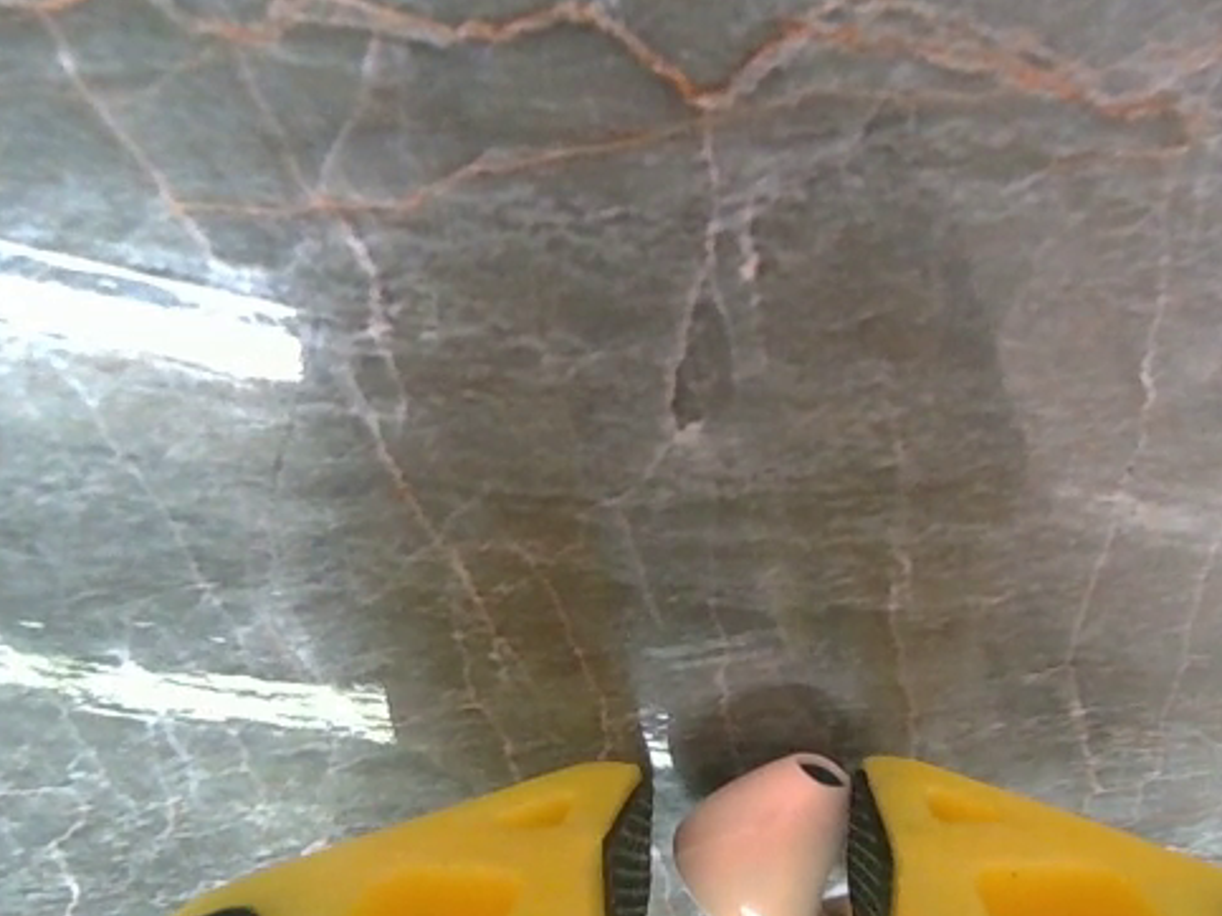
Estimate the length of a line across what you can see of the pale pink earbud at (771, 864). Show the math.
Actual size ~ 1.5 cm
Edges: (677, 867), (841, 862)
Size in the image = sqrt((841 - 677)**2 + (867 - 862)**2) = 164 px
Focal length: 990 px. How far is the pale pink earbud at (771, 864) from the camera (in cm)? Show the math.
Depth = focal length * actual size / size in the image = 990 * 1.5 / 164 = 9.1 cm
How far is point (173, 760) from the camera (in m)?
0.083
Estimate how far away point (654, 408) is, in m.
0.070
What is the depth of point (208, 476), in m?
0.069
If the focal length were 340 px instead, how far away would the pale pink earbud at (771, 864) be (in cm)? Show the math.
Depth = focal length * actual size / size in the image = 340 * 1.5 / 164 = 3.1 cm
